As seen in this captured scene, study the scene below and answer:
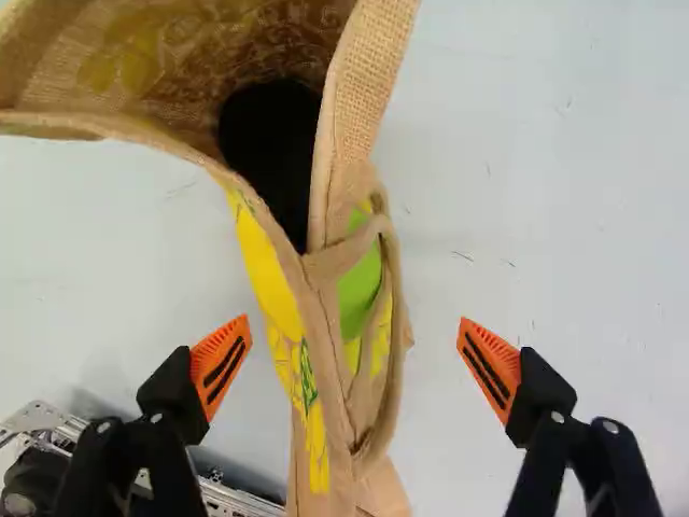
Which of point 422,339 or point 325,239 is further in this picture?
point 422,339

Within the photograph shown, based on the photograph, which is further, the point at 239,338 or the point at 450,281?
the point at 450,281

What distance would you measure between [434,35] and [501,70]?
0.109 m

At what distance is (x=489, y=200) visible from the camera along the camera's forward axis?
0.411 m

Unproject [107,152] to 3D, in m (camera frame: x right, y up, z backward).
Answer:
(-0.358, 0.169, -0.361)

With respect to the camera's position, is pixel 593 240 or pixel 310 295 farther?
pixel 593 240

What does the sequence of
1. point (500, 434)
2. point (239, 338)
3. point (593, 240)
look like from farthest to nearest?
point (500, 434)
point (593, 240)
point (239, 338)

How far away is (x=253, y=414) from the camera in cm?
48.6

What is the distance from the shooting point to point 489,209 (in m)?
0.415

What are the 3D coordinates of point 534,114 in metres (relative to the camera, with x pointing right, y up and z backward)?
(0.272, 0.234, -0.381)

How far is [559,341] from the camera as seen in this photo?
0.487 meters

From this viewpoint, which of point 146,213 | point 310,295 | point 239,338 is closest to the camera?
point 310,295

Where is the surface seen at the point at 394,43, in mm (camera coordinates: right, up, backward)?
(15, 87, -98)

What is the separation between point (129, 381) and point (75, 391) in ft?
0.352

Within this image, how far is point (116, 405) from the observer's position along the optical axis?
46.5cm

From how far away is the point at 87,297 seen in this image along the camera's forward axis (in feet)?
1.352

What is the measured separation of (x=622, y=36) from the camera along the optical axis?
35.8cm

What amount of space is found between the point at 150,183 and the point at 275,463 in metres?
0.560

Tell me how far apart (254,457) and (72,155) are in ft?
1.976

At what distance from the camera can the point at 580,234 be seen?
43.4cm

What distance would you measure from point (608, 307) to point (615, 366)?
0.142 m

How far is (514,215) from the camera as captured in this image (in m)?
0.419

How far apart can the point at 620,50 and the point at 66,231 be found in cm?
89.4
